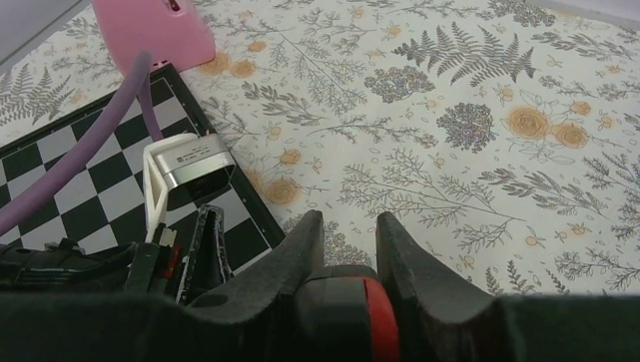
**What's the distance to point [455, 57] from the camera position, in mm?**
472 mm

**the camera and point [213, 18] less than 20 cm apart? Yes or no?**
No

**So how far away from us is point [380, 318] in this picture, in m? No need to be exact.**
0.08 m

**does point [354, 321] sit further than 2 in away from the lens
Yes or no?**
Yes

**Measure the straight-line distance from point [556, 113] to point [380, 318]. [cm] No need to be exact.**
41 cm

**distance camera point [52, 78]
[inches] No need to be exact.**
22 in

